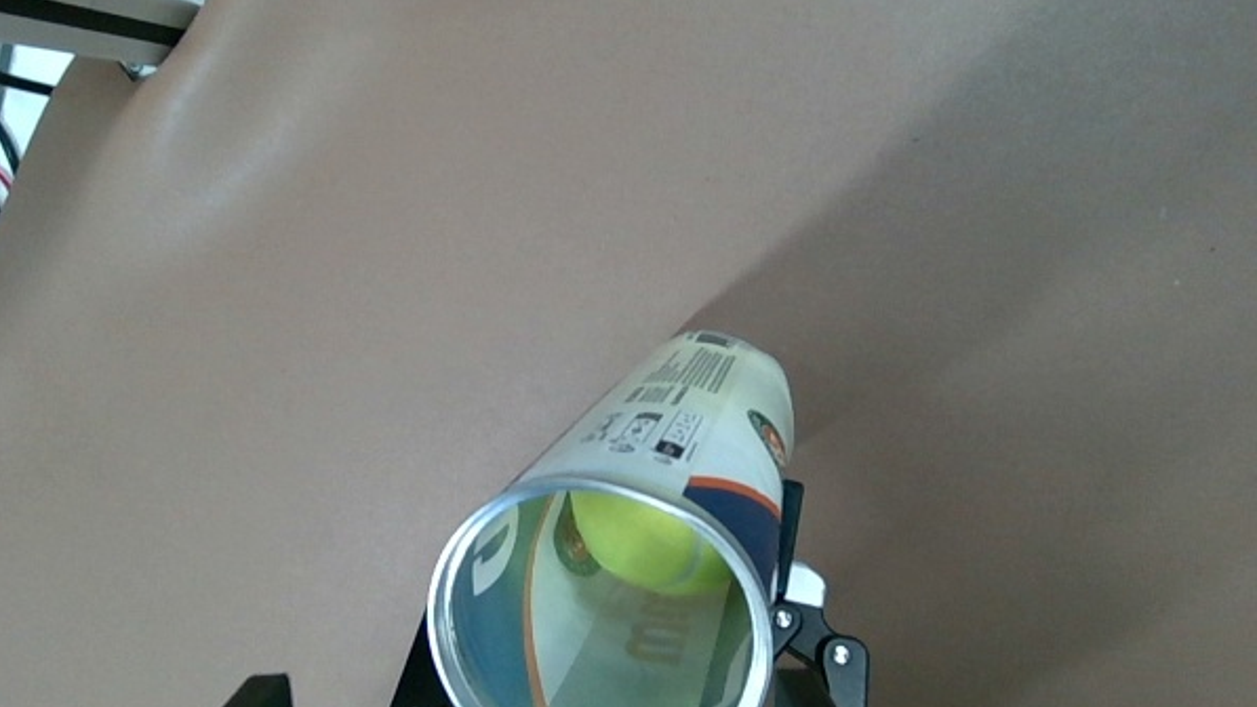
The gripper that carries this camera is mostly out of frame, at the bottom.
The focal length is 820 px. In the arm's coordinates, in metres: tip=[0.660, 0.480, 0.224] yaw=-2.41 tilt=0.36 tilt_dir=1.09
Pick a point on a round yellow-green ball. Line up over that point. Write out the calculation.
Round yellow-green ball: at (636, 533)
Going straight down, the gripper lands at: (621, 559)
Gap right in the image ≈ 0.005 m
Gap up in the image ≈ 0.008 m
Image right, in the arm's axes = (cos(yaw), sin(yaw)) = (cos(-2.41), sin(-2.41)) = (-0.744, -0.668)
Image up, in the arm's axes = (-sin(yaw), cos(yaw)) = (0.668, -0.744)
Move = gap right × image right + gap up × image up = 0.005 × (-0.744, -0.668) + 0.008 × (0.668, -0.744) = (0.002, -0.009) m
Goal = tip + move = (0.660, 0.480) + (0.002, -0.009) = (0.662, 0.471) m
Length of the move = √(0.002² + (-0.009)²) = 0.009 m
Already lined up (within 0.02 m)? 0.009 < 0.02, so yes
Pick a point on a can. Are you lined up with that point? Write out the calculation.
Can: at (605, 638)
Going straight down, the gripper lands at: (621, 559)
Gap right in the image ≈ 0.002 m
Gap up in the image ≈ -0.013 m
Image right, in the arm's axes = (cos(yaw), sin(yaw)) = (cos(-2.41), sin(-2.41)) = (-0.744, -0.668)
Image up, in the arm's axes = (-sin(yaw), cos(yaw)) = (0.668, -0.744)
Move = gap right × image right + gap up × image up = 0.002 × (-0.744, -0.668) + (-0.013) × (0.668, -0.744) = (-0.010, 0.008) m
Goal = tip + move = (0.660, 0.480) + (-0.010, 0.008) = (0.650, 0.488) m
Length of the move = √((-0.010)² + 0.008²) = 0.013 m
Lined up (within 0.02 m)? 0.013 < 0.02, so yes
